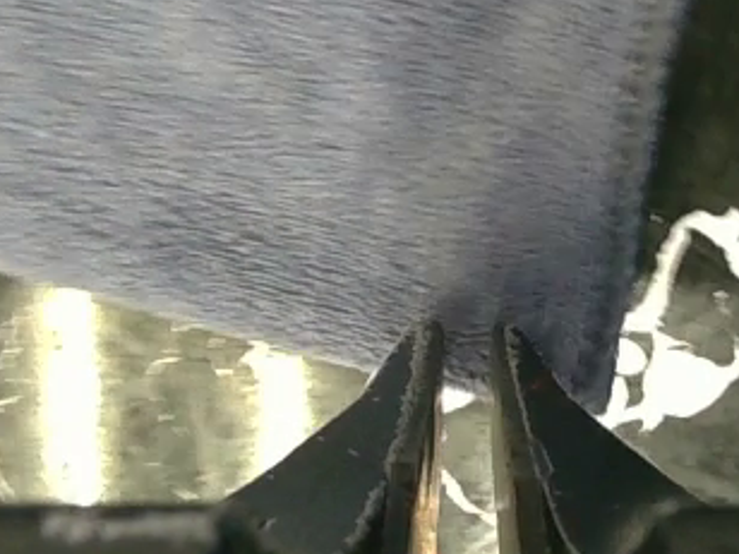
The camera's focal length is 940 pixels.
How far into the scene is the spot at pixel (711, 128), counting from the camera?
Approximately 134 mm.
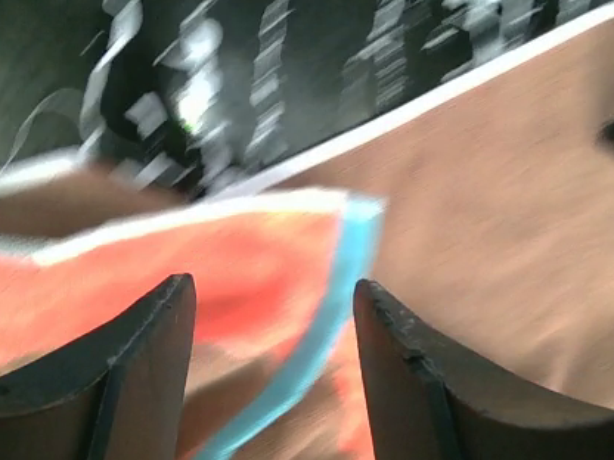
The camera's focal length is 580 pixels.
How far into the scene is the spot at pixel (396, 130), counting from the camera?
Approximately 227 mm.
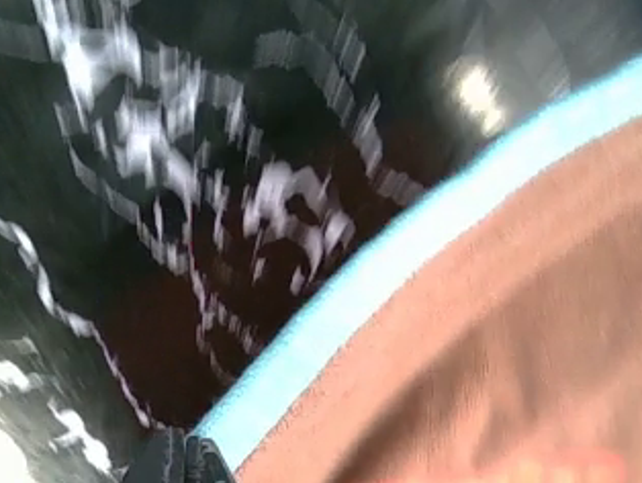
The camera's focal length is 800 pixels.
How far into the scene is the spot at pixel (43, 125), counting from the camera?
Approximately 284 mm.
